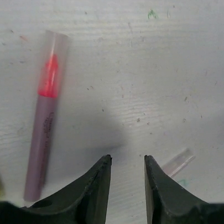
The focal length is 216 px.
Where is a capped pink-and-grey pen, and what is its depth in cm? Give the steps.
Position in the image: (43, 138)
Edges: (30, 202), (58, 33)
Size in the image = √((58 − 30)² + (202 − 33)²) = 171 px
Physical size ≈ 11.7 cm
Distance = focal length × physical size ÷ size in the image = 216 × 11.7 ÷ 171 = 14.8 cm
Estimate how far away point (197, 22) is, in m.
0.162
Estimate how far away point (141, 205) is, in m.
0.195
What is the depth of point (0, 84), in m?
0.129
